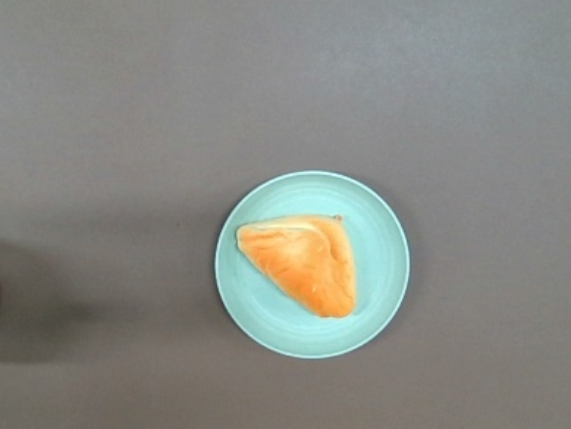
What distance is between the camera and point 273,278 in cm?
57.7

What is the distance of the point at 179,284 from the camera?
0.616 m

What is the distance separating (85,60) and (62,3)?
59 mm

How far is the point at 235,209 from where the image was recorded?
58.4cm

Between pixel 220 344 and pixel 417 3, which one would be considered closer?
pixel 417 3

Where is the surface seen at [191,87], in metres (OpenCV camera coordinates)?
(-0.096, -0.128, 0.584)

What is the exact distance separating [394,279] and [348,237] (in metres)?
0.066

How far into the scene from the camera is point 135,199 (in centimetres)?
60.3

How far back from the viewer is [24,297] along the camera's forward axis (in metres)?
0.624

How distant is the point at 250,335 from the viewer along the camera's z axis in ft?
1.967

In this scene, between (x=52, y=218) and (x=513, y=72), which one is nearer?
(x=513, y=72)

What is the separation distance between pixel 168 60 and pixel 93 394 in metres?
0.385

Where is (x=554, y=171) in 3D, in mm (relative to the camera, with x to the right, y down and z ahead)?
(272, -43, 586)

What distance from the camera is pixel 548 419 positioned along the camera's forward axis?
62.9 centimetres

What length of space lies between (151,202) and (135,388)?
0.220 meters

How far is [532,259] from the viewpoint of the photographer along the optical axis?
601mm

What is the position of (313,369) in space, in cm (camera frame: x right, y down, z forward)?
(3.1, 17.5, 62.7)

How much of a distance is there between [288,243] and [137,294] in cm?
18.6

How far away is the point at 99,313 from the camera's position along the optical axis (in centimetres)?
62.4

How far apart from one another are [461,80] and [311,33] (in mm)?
155
